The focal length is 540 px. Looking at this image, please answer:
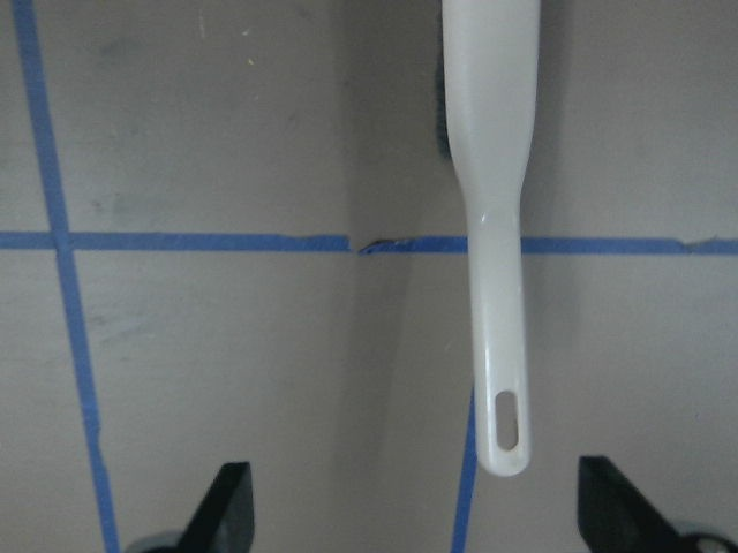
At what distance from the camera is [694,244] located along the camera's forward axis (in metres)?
0.309

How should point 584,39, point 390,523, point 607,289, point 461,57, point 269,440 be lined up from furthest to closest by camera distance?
point 390,523 > point 269,440 > point 607,289 > point 584,39 > point 461,57

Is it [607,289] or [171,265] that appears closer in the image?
[171,265]

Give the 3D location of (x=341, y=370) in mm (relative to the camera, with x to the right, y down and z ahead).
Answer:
(-17, 56, 325)

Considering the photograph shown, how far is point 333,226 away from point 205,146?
7.7 cm

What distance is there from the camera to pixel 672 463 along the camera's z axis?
36.6cm

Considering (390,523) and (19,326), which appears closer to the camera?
(19,326)

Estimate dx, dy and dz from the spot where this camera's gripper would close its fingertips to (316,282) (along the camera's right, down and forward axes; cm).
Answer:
(-4.3, -5.5, 14.3)

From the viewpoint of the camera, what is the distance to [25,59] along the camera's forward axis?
0.835 feet

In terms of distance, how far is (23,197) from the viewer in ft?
0.910

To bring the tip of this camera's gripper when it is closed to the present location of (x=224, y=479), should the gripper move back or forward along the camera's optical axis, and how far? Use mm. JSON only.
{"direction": "back", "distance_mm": 27}

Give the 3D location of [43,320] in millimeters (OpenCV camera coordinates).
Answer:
(-185, 24, 302)

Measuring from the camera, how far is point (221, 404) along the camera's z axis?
329 millimetres

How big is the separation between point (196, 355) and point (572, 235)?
8.97 inches

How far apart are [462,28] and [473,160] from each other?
0.174 ft

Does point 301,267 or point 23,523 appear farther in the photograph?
point 23,523

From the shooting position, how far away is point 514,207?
0.765ft

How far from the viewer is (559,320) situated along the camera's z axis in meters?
0.321

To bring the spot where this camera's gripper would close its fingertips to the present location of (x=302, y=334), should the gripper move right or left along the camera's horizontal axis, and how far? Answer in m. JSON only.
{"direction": "left", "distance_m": 0.052}

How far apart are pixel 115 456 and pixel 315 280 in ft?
0.572

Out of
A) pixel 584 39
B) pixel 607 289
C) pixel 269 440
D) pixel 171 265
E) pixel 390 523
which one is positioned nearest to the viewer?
pixel 584 39

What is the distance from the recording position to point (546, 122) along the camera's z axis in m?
0.279

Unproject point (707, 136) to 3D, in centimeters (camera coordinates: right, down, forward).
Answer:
(18.1, -7.6, 28.6)

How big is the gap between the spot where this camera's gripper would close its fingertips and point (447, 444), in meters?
0.199

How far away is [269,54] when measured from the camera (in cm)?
26.0

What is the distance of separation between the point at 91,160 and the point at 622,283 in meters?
0.300

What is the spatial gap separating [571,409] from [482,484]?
0.259 ft
